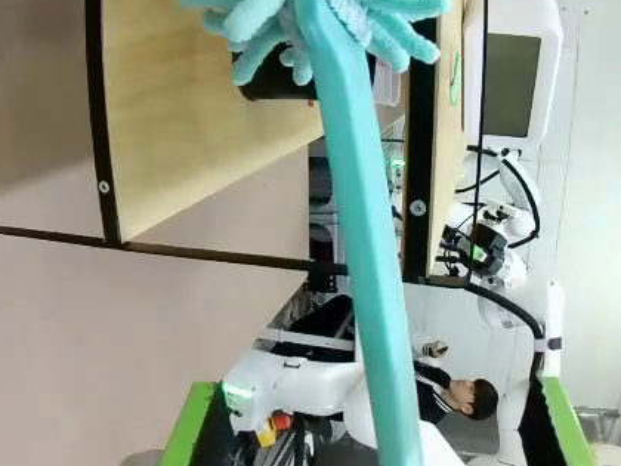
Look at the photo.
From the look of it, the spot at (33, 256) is 431 mm from the camera.
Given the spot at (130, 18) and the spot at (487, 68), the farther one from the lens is the spot at (487, 68).
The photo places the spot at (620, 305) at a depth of 3561 mm.
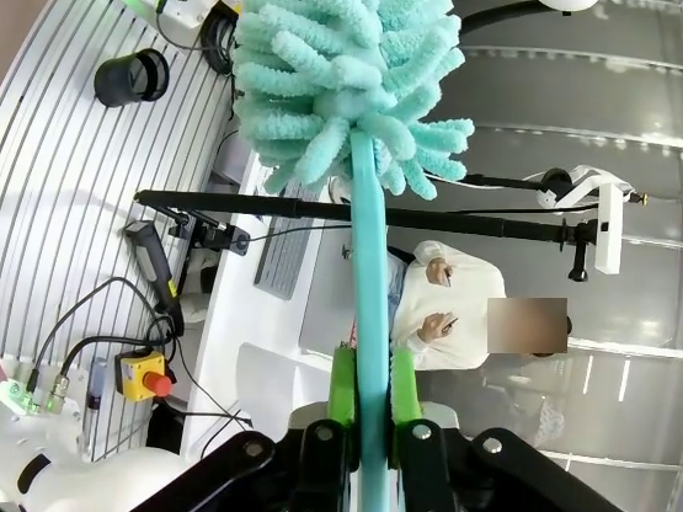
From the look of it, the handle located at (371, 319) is 122 mm from the camera.
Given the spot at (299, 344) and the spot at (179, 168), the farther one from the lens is the spot at (299, 344).
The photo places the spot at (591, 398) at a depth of 2071 mm.
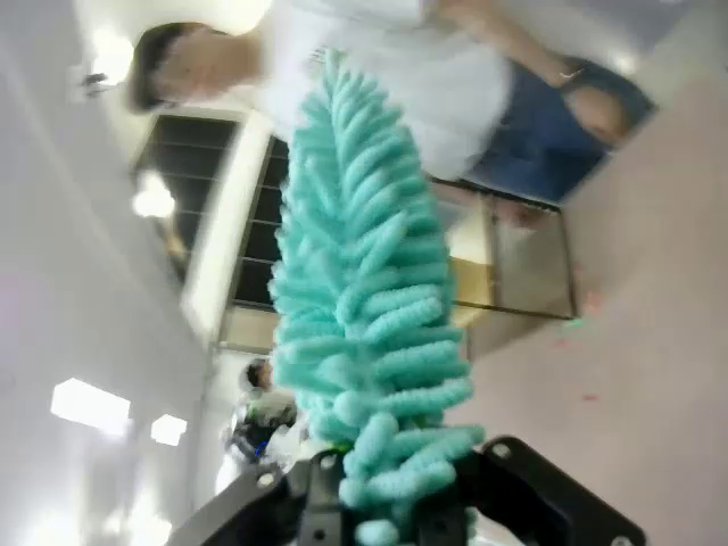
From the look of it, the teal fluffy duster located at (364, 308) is 114 mm from the camera.
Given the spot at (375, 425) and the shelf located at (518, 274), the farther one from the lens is the shelf located at (518, 274).
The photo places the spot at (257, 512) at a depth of 87 mm.
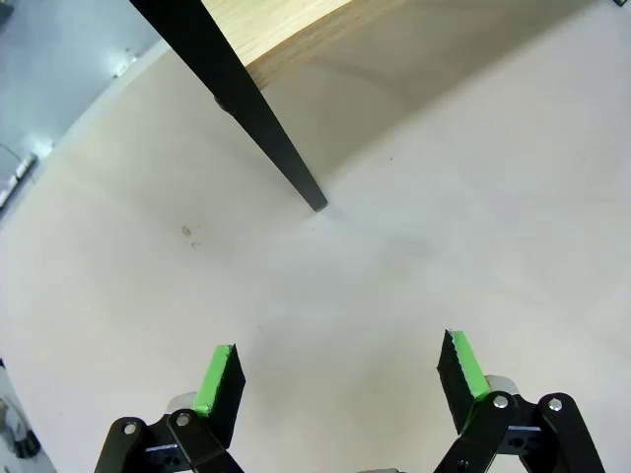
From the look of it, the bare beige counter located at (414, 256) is 232 mm from the camera.
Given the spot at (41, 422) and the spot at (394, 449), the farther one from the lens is the spot at (41, 422).
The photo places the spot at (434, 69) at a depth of 243 mm.
